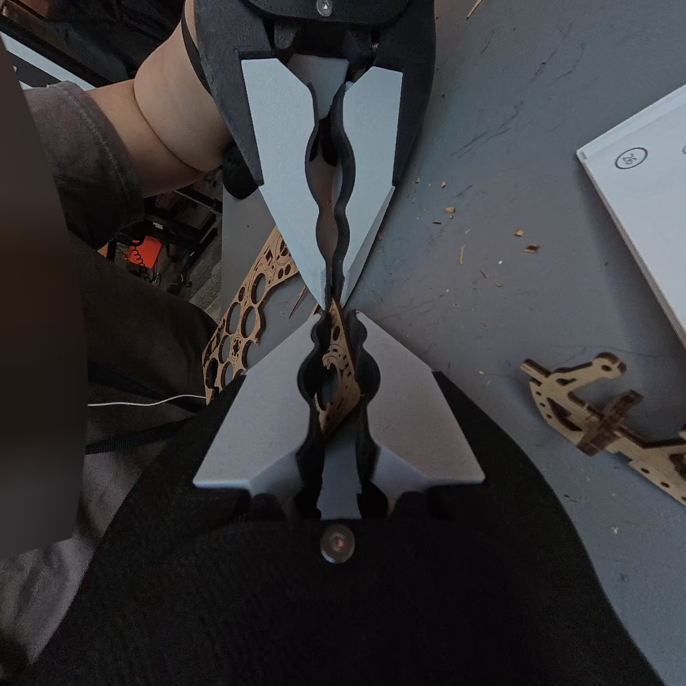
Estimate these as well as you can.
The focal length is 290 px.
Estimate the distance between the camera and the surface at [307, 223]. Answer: Roughly 13.0 cm
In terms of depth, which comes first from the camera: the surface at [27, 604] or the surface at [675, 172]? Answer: The surface at [675, 172]
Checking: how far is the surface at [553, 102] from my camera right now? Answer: Roughly 10.3 cm
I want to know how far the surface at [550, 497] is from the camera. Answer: Roughly 6.1 cm
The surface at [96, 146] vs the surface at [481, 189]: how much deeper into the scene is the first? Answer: Roughly 14.7 cm
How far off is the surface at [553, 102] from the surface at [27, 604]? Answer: Roughly 38.2 cm
